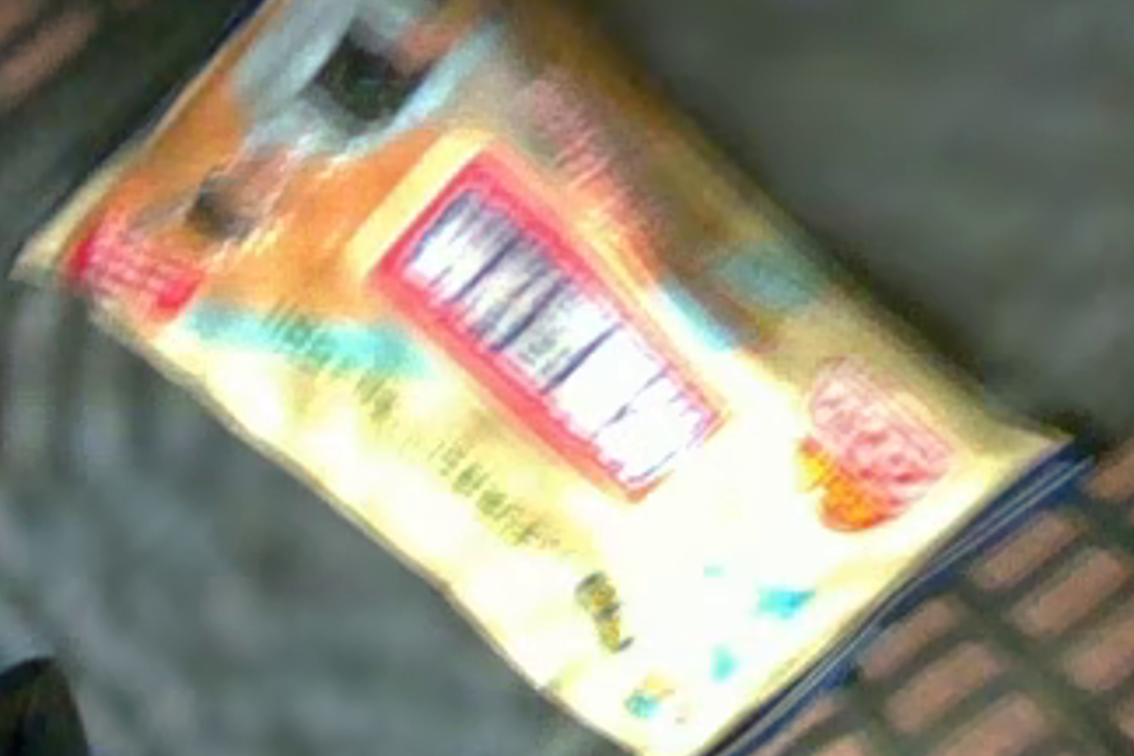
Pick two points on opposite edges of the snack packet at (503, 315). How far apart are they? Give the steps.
Physical span: about 20.3 cm
Endpoints: (227, 44), (846, 652)
Span in pixels = sqrt((846 - 227)^2 + (652 - 44)^2) = 868 px
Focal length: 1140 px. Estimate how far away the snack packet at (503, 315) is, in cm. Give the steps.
Depth = focal length * physical span / span in pixels = 1140 * 20.3 / 868 = 26.7 cm
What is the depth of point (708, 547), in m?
0.27
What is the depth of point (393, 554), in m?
0.29
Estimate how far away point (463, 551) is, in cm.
27.3
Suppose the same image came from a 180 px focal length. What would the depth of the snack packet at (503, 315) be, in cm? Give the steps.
Depth = focal length * physical span / span in pixels = 180 * 20.3 / 868 = 4.2 cm
